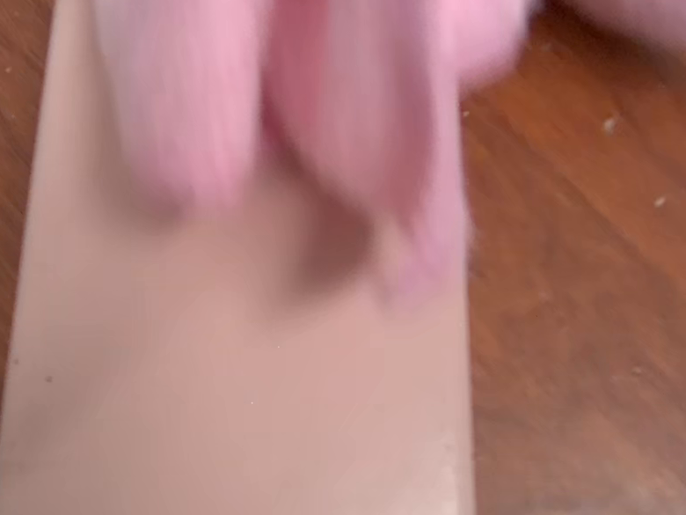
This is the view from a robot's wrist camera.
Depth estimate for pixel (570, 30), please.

144 mm

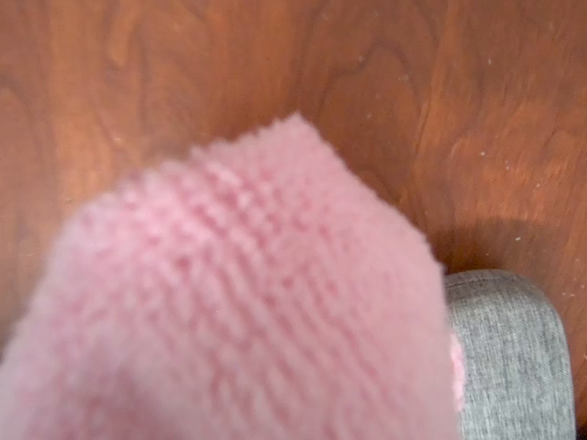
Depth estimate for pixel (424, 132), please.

139 mm

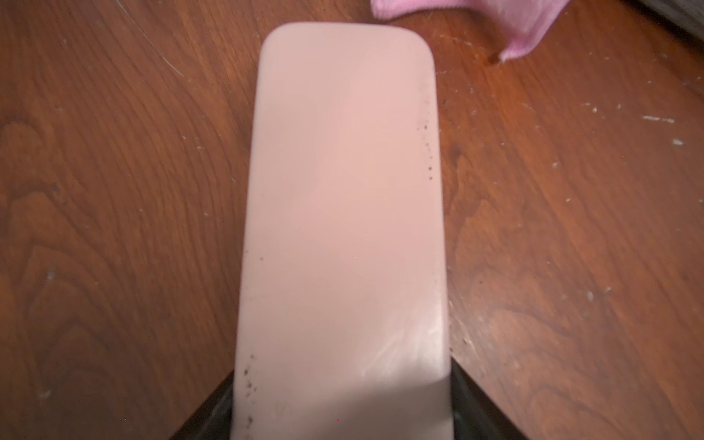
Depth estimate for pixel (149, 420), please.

93 mm

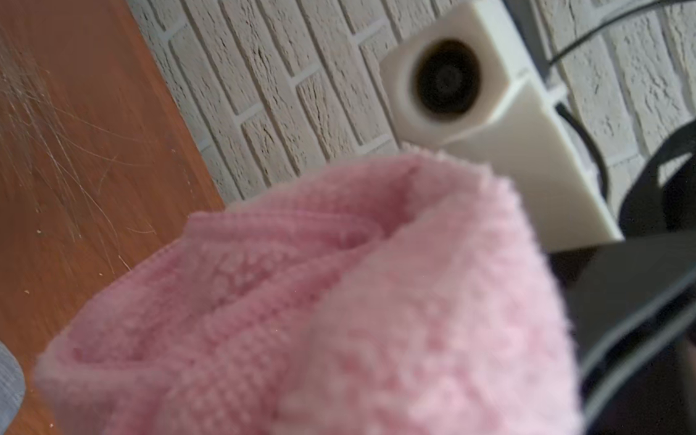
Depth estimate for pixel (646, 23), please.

542 mm

